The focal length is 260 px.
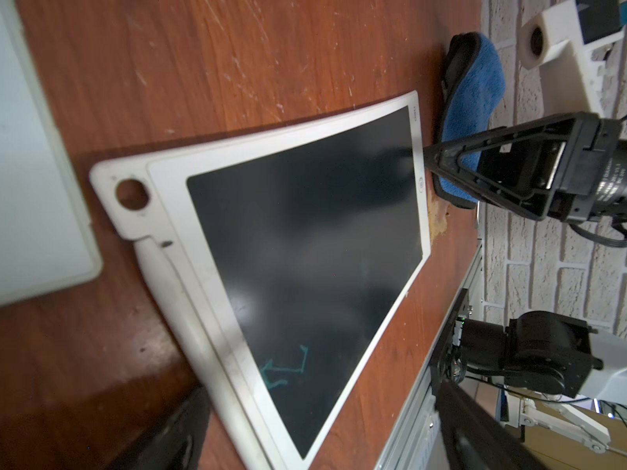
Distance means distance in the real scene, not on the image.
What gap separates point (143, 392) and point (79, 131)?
0.220 ft

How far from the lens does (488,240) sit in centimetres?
59.5

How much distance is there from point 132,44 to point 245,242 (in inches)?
2.42

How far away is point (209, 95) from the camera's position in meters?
0.090

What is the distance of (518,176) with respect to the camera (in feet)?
0.643

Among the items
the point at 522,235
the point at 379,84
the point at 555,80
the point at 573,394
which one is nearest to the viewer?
the point at 379,84

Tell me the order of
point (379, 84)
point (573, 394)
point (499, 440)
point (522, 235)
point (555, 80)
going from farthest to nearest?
point (522, 235) → point (573, 394) → point (555, 80) → point (379, 84) → point (499, 440)

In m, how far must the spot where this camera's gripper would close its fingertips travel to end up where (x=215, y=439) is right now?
0.043

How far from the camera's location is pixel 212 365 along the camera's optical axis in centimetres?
9.2

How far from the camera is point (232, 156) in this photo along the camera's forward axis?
0.096 m

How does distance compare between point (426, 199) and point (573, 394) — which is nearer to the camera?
point (426, 199)

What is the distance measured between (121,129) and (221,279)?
49 mm

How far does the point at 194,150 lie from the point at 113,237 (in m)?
0.033

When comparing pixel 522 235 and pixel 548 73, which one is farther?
pixel 522 235

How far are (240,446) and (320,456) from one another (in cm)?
6.6

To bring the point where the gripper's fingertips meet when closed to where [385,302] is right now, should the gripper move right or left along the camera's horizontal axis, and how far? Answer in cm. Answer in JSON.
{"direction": "right", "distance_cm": 5.1}

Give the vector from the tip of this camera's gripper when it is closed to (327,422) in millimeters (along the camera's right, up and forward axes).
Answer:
(4, -46, 53)

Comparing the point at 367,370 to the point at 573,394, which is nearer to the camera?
the point at 367,370

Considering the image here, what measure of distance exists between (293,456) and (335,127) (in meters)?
0.156

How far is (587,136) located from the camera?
0.169 m

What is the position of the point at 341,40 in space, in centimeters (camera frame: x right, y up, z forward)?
(1.5, 9.8, 14.4)

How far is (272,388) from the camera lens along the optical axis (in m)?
0.113

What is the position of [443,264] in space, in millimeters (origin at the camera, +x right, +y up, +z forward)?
(164, -35, 325)

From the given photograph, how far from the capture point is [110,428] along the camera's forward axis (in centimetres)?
7.2

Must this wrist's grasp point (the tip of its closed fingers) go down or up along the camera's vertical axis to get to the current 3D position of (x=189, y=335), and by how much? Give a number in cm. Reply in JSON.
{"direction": "up", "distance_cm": 2.3}

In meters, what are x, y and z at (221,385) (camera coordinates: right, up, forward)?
(-0.033, -0.050, 0.095)

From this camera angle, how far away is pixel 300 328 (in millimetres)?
125
